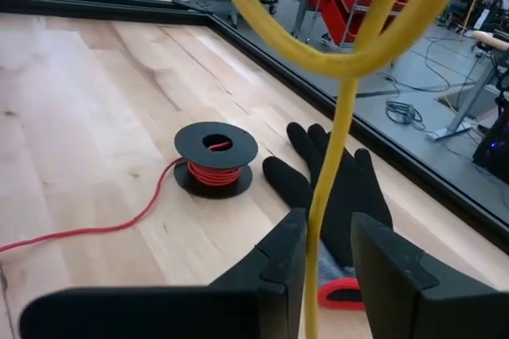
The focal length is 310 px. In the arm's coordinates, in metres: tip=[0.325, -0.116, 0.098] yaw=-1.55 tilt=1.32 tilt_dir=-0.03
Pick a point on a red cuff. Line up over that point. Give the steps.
Red cuff: at (343, 283)
Going straight down, the gripper lands: below the picture
Error right in the picture ~ 0.035 m
Error up in the picture ~ 0.040 m
Picture right, in the arm's axes = (cos(yaw), sin(yaw)) = (cos(-1.55), sin(-1.55)) = (0.021, -1.000)
Picture up, in the arm's axes = (-sin(yaw), cos(yaw)) = (1.000, 0.021)
Move = error right * picture right + error up * picture up = 0.035 * (0.021, -1.000) + 0.040 * (1.000, 0.021) = (0.041, -0.034) m
Target = tip + move = (0.325, -0.116) + (0.041, -0.034) = (0.366, -0.150) m
Distance to move = sqrt(0.041**2 + (-0.034)**2) = 0.053 m
Lined up already (within 0.02 m)? 0.053 >= 0.02, so no
